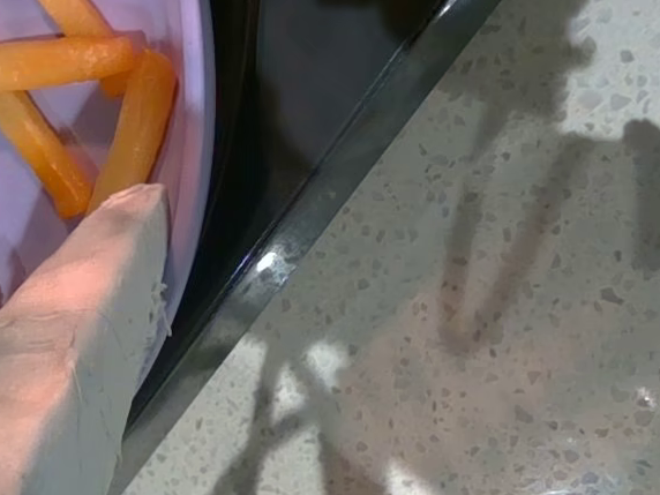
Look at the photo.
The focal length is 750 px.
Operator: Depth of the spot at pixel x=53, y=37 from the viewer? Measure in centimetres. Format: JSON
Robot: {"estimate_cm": 16.5}
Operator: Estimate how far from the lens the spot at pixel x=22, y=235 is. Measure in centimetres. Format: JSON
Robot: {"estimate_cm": 17.4}
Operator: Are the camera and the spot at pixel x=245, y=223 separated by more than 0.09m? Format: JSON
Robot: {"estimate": true}
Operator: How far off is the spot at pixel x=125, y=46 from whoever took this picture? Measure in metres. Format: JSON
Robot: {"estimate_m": 0.155}
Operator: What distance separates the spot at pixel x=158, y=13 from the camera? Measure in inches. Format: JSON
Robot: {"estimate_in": 5.9}
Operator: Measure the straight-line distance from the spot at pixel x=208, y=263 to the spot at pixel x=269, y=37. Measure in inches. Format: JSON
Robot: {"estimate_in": 1.9}
